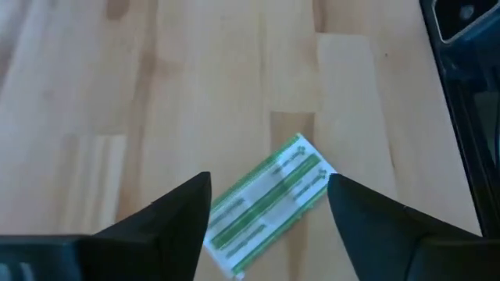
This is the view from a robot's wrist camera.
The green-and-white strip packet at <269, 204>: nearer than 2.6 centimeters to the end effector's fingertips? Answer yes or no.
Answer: No
